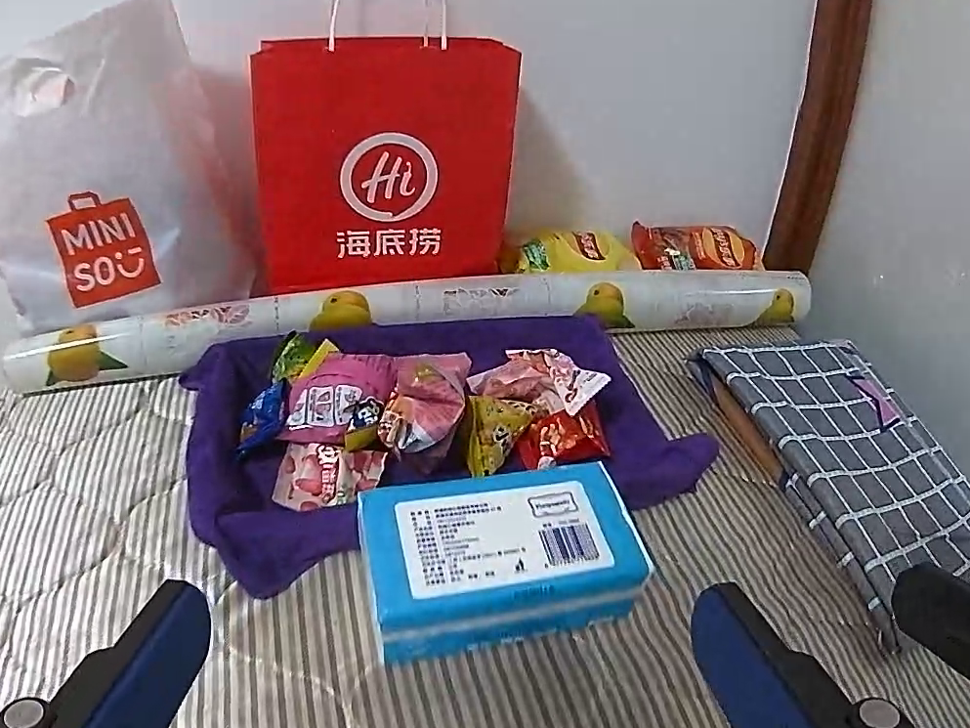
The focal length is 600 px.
Prompt: Please report the distance between the lens and the purple cloth. In centimetres, please. Roughly is fine.
Response: 35

Prompt: The blue tissue box less wide than 5 cm?
Response: no

Prompt: Please report the distance between the lens and the blue tissue box. In centimetres, please. Roughly is fine.
Response: 32

